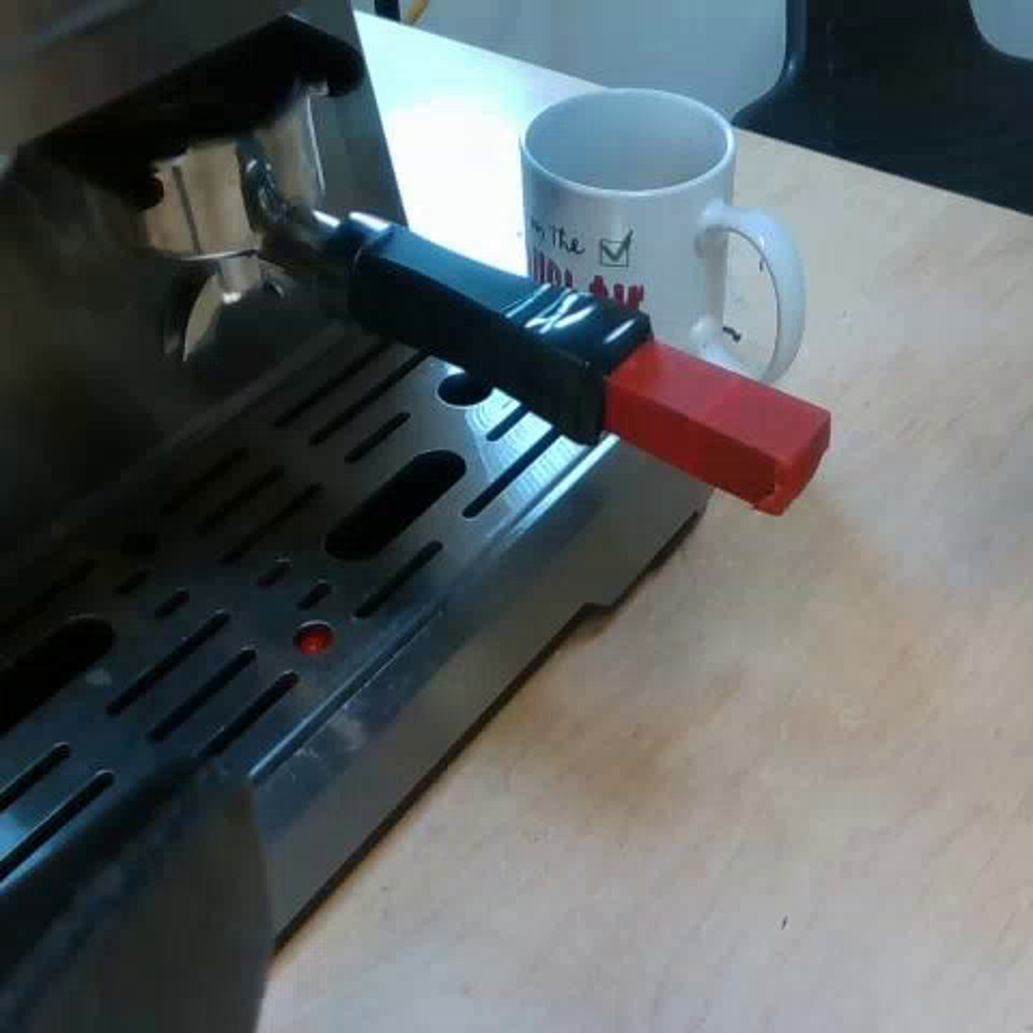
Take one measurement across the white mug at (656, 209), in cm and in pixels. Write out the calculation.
Real span ~ 11.7 cm
Edge pixels: (521, 145), (802, 279)
Span in the image = sqrt((802 - 521)**2 + (279 - 145)**2) = 311 px
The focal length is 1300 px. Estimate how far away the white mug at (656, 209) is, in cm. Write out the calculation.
Distance from the camera = focal length * real span / span in the image = 1300 * 11.7 / 311 = 48.9 cm
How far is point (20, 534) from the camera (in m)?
0.382
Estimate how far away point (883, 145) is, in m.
1.034
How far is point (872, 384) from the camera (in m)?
0.540
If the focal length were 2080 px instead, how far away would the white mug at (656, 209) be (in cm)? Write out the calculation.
Distance from the camera = focal length * real span / span in the image = 2080 * 11.7 / 311 = 78.3 cm
